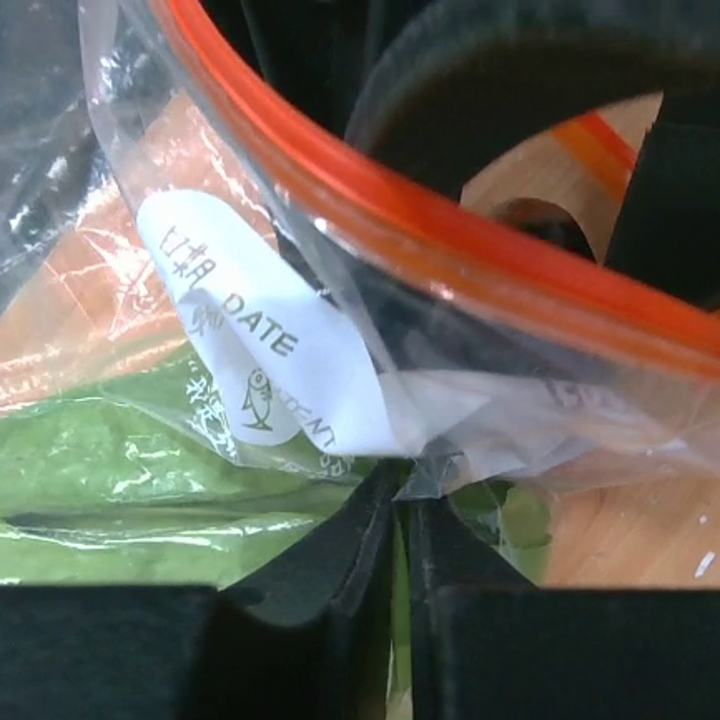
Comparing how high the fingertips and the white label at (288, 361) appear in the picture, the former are lower.
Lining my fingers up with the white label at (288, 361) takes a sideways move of 1.3 centimeters to the left.
